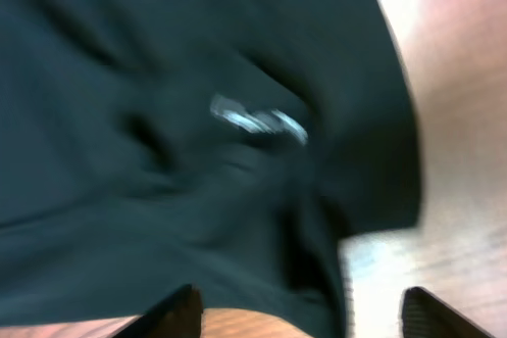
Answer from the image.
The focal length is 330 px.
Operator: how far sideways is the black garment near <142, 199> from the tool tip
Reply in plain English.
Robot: It's 0.118 meters left.
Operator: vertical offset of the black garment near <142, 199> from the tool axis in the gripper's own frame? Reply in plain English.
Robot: Shift 0.041 meters down.
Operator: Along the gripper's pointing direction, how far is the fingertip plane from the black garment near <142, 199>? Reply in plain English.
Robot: Approximately 0.143 meters.
